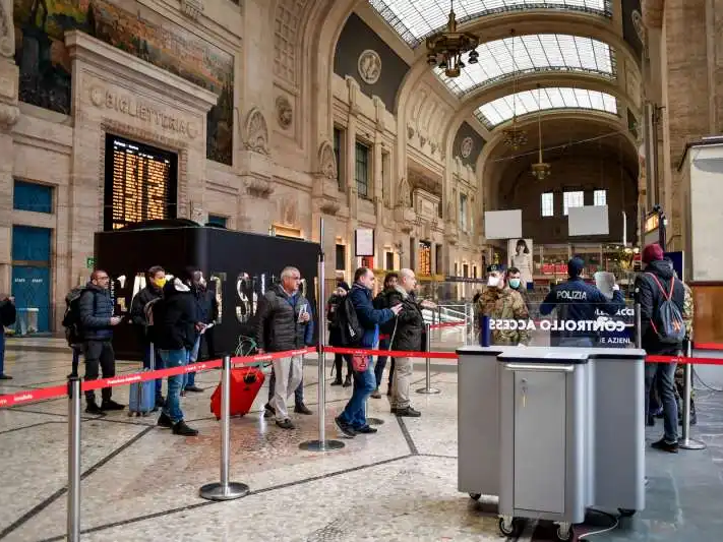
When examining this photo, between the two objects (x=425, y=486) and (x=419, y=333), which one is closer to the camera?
(x=425, y=486)

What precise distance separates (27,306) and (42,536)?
11408 millimetres

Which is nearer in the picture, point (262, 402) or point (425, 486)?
point (425, 486)

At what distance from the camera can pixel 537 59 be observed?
36.5 meters

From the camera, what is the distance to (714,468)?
439cm

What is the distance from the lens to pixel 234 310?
11.5 m

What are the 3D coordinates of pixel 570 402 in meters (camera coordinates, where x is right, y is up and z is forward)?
(1.09, -0.68, 3.16)

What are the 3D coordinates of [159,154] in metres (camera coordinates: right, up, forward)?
(-5.24, 3.03, 15.96)

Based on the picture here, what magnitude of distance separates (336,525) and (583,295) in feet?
11.3

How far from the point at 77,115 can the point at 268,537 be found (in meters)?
12.8

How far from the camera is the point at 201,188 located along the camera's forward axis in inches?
673

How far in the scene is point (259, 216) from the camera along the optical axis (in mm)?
19692

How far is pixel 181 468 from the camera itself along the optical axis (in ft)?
15.3

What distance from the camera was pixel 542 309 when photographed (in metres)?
4.93

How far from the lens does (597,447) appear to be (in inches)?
135

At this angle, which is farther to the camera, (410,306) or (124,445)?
(410,306)

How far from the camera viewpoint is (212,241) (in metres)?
10.9

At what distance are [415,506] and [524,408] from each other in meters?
1.03

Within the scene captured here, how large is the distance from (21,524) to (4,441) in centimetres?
224

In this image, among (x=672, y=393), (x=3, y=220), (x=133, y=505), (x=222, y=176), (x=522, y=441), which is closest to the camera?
(x=522, y=441)

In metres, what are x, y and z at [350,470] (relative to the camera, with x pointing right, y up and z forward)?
(-0.08, -1.48, 4.55)

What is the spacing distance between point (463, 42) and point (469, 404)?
18.9m

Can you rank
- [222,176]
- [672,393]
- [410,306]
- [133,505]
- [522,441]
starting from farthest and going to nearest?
[222,176]
[410,306]
[672,393]
[133,505]
[522,441]
